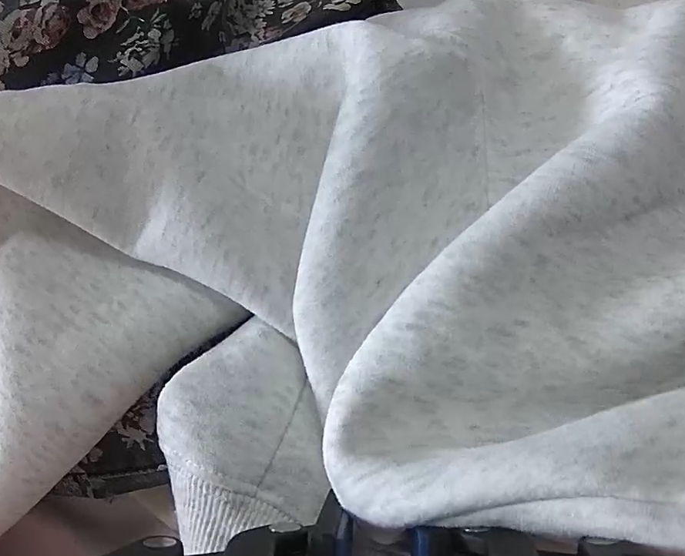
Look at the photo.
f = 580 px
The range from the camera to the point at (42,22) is 8.5in.
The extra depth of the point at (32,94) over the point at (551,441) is 2.8in.
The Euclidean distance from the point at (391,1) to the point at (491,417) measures 9.5in.
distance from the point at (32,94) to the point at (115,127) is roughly 1.4in
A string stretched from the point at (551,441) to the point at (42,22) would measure 9.9in.
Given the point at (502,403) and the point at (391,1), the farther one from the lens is the point at (391,1).
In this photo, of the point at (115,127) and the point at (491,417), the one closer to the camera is the point at (491,417).
